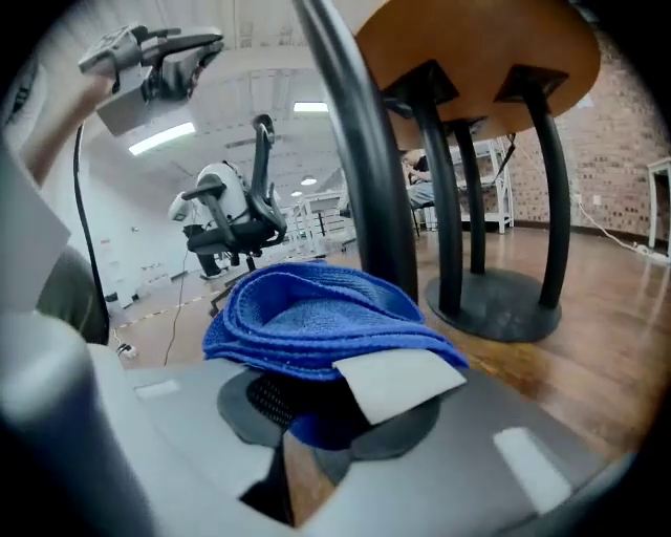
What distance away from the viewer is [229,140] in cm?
249.7

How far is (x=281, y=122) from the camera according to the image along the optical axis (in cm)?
254.2
